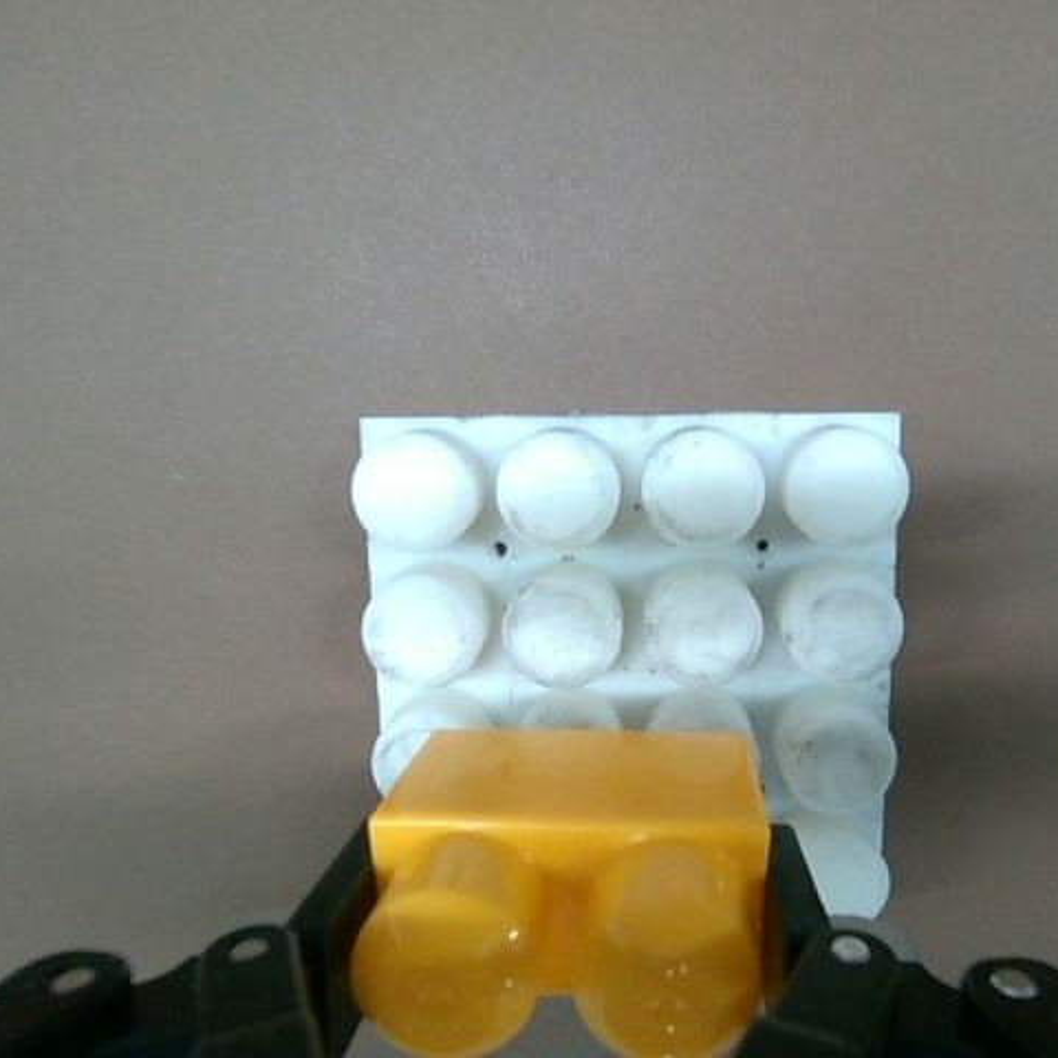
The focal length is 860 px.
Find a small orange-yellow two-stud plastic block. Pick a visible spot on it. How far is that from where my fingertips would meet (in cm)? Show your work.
Where the fingertips would meet: pixel (577, 861), depth ~ 16.4 cm
Small orange-yellow two-stud plastic block: pixel (587, 865), depth ~ 13.7 cm
Ahead = object depth - fingertip depth = 13.7 - 16.4 = -2.7 cm
Right of the fingertips ~ 0.3 cm
Down from the fingertips ~ -1.0 cm
Distance = sqrt(ahead**2 + right**2 + down**2) = sqrt((-2.7)**2 + 0.3**2 + (-1.0)**2) = 2.9 cm
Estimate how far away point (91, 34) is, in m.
0.191
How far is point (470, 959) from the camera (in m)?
0.121
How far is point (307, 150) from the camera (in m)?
0.195
